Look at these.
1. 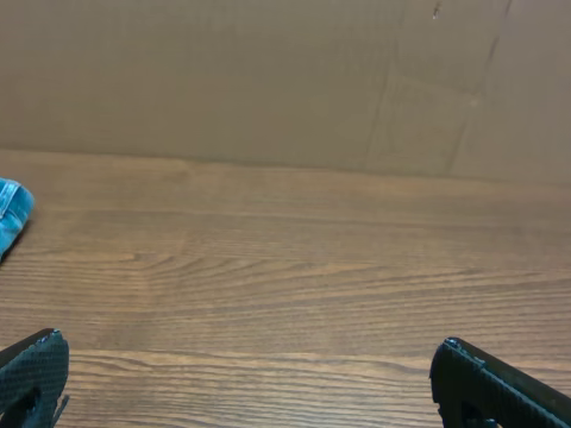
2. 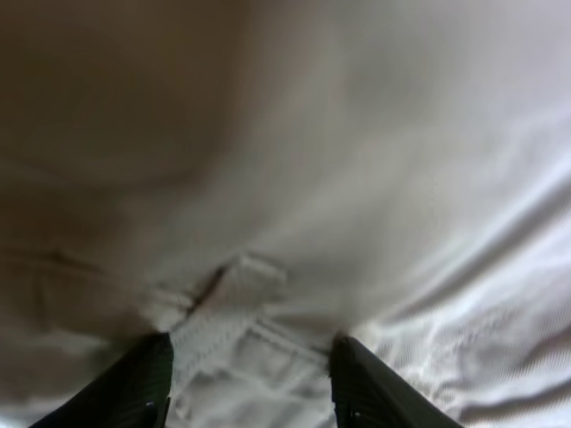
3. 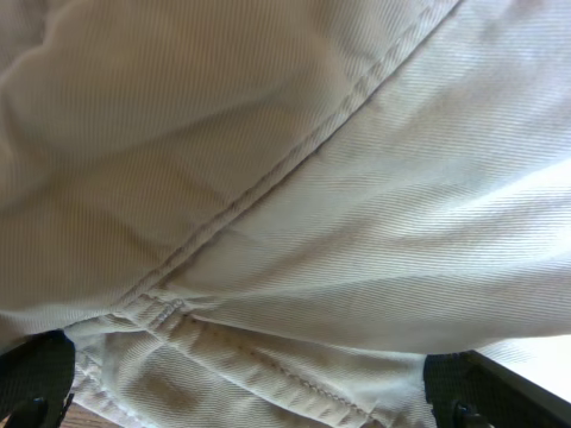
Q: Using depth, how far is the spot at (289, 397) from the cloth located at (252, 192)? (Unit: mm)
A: 57 millimeters
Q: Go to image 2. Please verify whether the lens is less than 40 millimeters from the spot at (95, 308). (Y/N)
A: N
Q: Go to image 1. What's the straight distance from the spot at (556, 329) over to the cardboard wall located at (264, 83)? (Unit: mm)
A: 444 millimeters
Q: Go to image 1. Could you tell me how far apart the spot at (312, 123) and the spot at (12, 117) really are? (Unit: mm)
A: 448 millimeters
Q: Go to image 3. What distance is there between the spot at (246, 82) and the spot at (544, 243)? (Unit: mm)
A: 74 millimeters
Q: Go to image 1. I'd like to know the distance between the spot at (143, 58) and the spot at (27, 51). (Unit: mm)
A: 156 millimeters
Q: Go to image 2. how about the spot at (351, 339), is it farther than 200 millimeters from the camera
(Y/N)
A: N
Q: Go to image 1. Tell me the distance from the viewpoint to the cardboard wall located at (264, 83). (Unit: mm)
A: 555 millimeters
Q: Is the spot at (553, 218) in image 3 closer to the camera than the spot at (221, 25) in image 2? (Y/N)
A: N
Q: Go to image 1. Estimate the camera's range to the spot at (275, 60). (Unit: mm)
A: 540 millimeters
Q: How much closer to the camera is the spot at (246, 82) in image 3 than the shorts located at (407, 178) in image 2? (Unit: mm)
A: 21 millimeters
